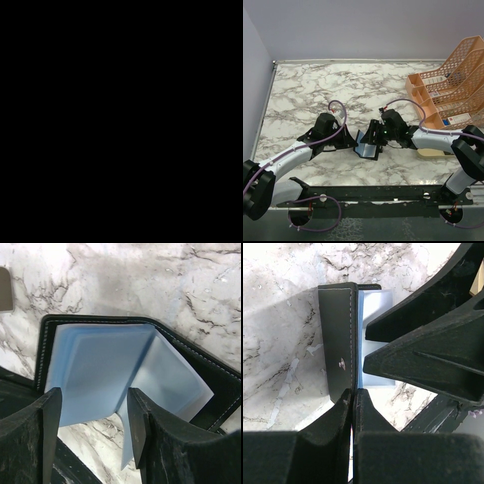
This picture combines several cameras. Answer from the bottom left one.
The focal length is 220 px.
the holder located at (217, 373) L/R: right
